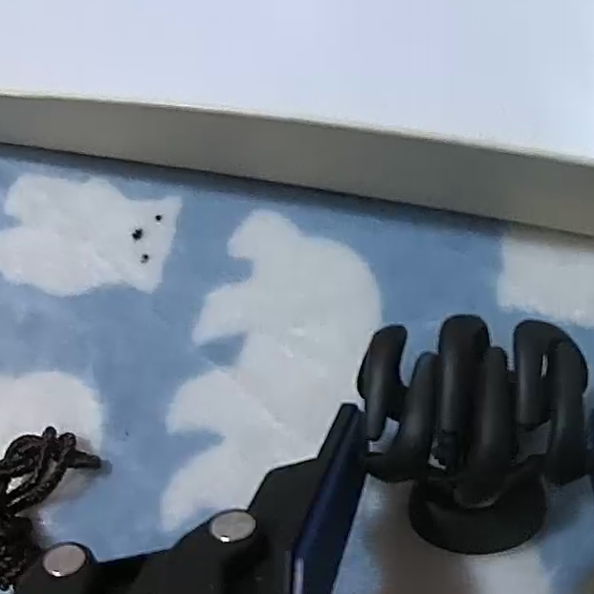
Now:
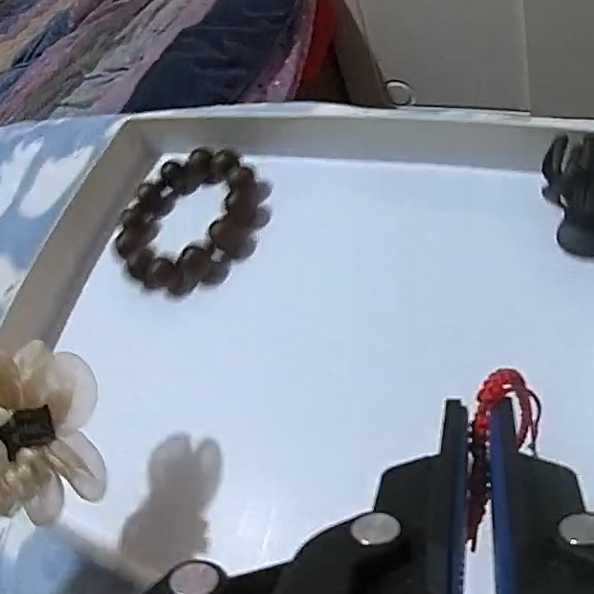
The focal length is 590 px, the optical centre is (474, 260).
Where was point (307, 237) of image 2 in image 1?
out of view
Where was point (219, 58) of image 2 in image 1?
out of view
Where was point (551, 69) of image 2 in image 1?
out of view
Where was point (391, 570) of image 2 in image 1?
on the gripper
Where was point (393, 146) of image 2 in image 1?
out of view
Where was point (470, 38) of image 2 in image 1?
out of view
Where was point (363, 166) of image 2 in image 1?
out of view
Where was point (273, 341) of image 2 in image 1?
out of view
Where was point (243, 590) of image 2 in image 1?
on the gripper
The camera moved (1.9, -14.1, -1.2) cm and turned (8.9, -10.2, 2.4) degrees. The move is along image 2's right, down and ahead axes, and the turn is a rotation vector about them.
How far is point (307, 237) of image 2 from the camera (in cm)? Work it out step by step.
In image 1: out of view, so can't triangulate
Estimated depth ≈ 29.5 cm
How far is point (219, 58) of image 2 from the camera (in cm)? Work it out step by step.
In image 1: out of view, so can't triangulate
Estimated depth ≈ 81.3 cm
